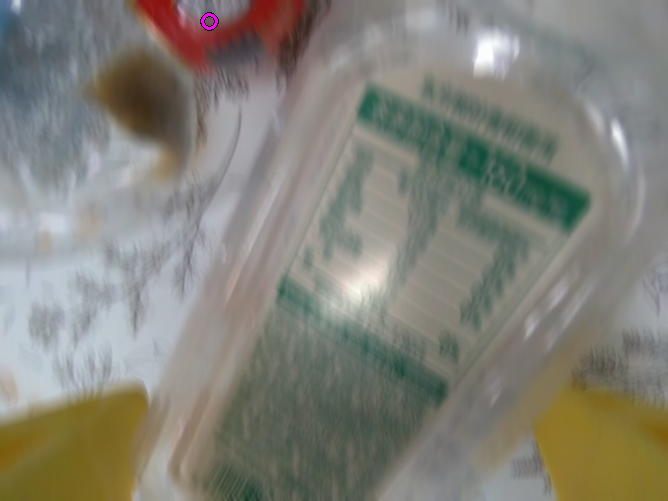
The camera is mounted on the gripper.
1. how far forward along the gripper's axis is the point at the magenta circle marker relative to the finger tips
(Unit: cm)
About 2.1 cm, forward only.
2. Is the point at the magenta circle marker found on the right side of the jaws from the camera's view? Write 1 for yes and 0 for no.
0
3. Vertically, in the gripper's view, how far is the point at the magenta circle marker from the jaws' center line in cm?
7.9 cm up relative to the gripper axis.
